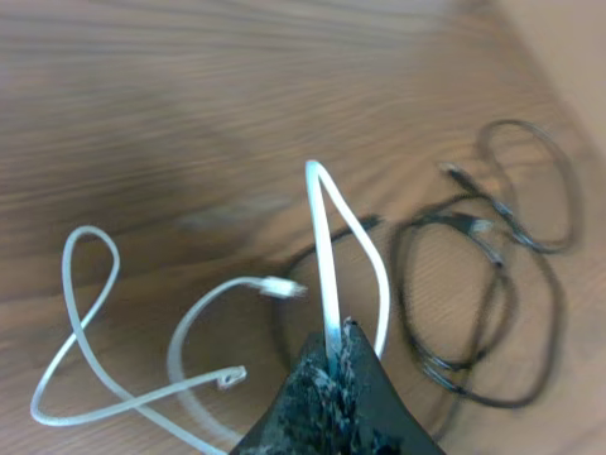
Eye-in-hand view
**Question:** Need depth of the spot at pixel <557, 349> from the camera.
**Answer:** Looks like 14.0 in.

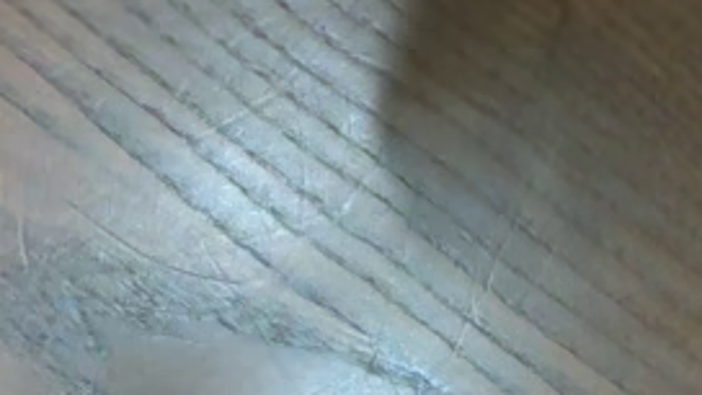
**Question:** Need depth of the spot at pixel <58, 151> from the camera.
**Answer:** Looks like 6.9 in.

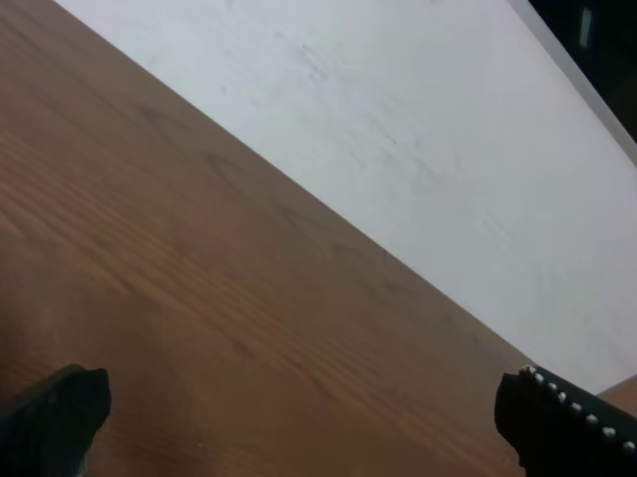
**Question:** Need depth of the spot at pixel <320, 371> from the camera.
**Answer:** Looks like 15.1 in.

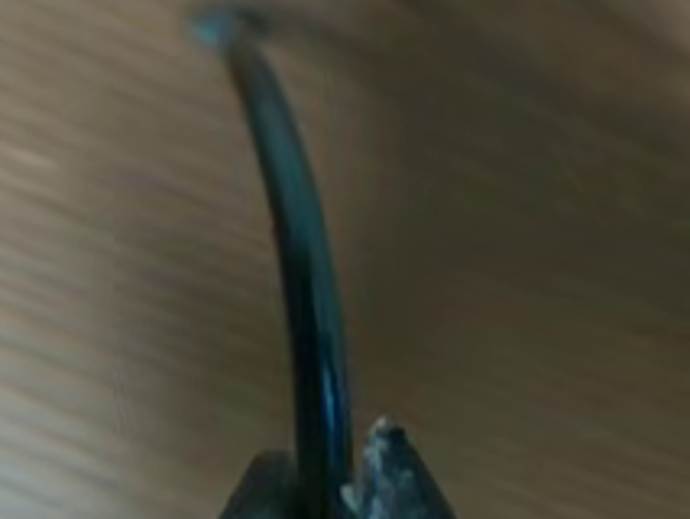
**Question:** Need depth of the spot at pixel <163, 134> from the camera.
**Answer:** Looks like 7.2 in.

